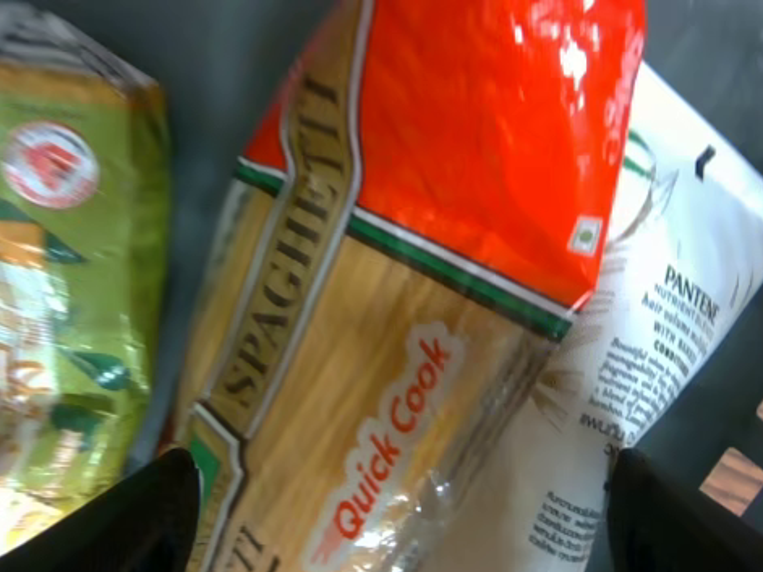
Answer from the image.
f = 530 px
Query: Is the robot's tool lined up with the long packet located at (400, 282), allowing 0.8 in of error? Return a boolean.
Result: false
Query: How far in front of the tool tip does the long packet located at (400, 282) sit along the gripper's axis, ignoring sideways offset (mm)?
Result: Around 10 mm to go.
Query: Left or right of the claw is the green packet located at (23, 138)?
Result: For the green packet located at (23, 138), it's left.
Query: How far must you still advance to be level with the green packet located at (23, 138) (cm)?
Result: 2.3 cm along the approach axis.
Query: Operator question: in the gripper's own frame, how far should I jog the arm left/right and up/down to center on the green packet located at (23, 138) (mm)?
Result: Go 64 mm to the left and 56 mm up.
